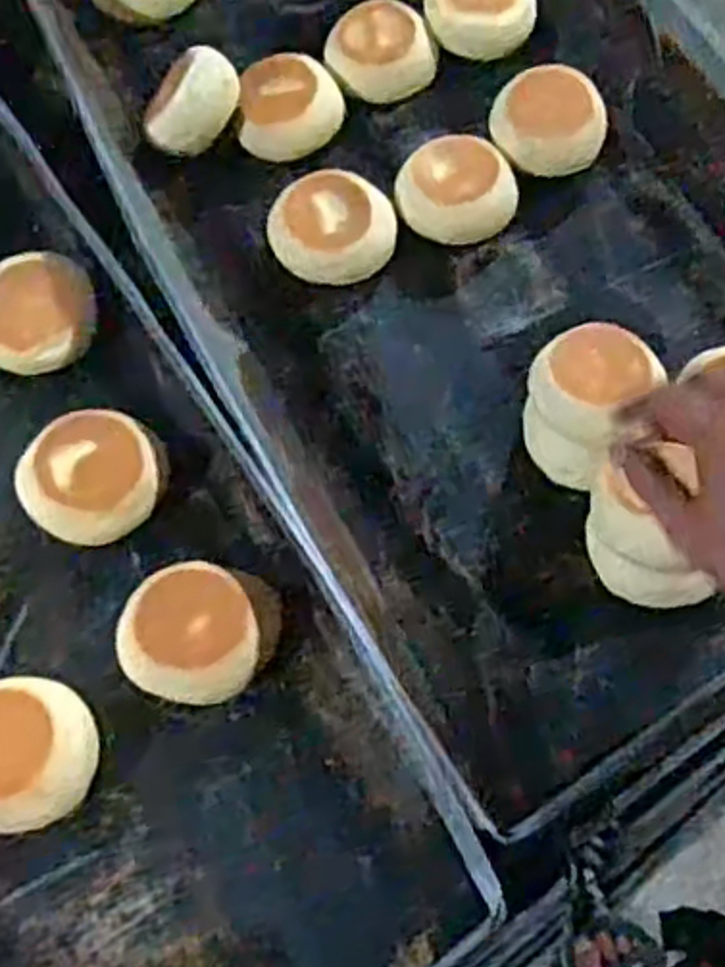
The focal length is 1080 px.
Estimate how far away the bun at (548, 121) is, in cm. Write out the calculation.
Endpoints: (488, 121), (608, 121)
Physical size ≈ 8.2 cm
Size in pixels = 608 - 488 = 120 px
Depth = focal length · physical size / size in pixels = 1080 · 8.2 / 120 = 73.8 cm
